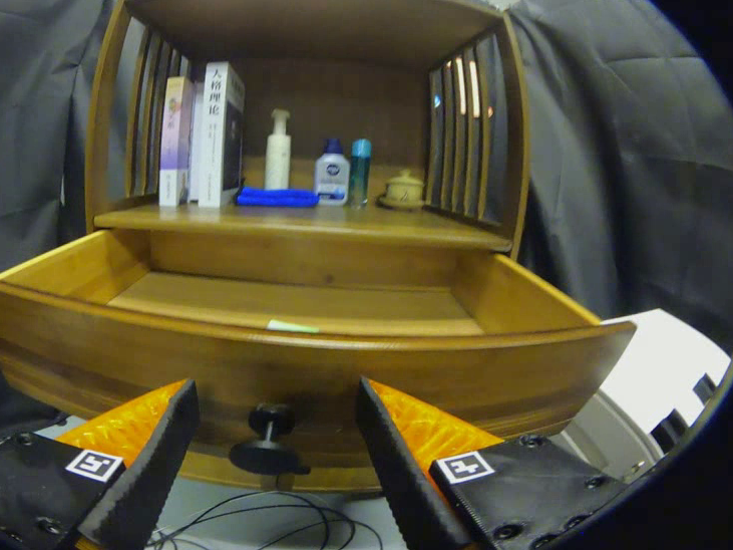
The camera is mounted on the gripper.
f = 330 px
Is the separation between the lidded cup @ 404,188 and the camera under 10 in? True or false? false
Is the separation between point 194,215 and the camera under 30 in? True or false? true
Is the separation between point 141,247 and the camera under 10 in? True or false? false
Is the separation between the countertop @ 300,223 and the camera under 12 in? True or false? false
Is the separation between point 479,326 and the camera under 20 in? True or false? true
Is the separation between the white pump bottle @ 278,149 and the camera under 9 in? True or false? false
